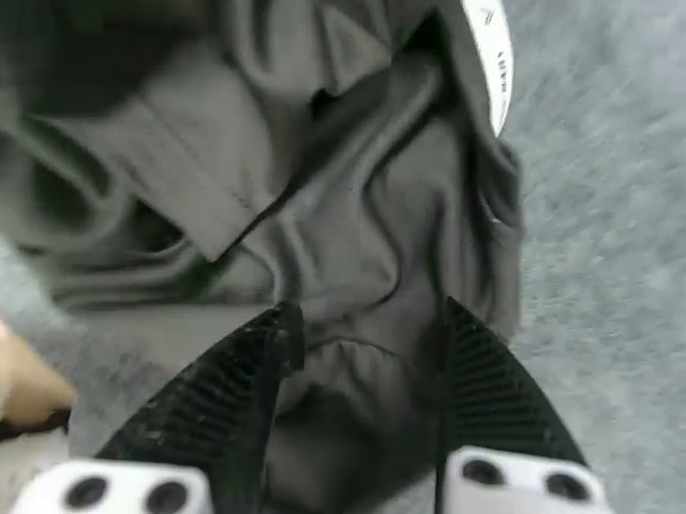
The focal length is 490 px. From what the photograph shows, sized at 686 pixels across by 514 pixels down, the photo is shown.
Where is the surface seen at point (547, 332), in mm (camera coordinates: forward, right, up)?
(165, 71, -28)

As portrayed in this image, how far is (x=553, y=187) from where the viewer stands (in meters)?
0.15

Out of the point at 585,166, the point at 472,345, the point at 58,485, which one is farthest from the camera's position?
the point at 585,166

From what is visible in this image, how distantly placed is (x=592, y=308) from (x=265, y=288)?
0.11 m

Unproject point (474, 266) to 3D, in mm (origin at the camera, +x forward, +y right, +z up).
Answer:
(150, 43, -5)

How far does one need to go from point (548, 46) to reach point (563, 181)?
3.9 cm

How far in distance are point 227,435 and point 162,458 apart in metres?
0.01

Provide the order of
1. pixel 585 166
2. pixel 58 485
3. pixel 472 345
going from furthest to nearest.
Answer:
pixel 585 166
pixel 472 345
pixel 58 485

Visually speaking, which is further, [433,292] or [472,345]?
[433,292]

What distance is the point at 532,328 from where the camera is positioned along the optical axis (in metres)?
0.17

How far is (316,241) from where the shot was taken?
15.3 centimetres

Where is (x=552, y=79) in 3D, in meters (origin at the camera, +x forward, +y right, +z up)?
(0.140, 0.062, 0.049)

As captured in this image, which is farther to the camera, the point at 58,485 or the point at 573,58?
the point at 573,58

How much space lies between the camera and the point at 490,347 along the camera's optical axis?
0.11 m

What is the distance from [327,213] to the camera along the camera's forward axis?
0.15m

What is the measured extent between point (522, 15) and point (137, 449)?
0.14 m

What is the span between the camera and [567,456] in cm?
8.0

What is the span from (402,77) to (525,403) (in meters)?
0.10

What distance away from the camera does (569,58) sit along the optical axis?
0.14 m

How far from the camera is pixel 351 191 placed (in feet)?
0.49

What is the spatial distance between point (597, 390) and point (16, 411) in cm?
21.2

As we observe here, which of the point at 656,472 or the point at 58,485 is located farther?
the point at 656,472

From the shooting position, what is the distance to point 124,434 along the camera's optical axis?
85 millimetres
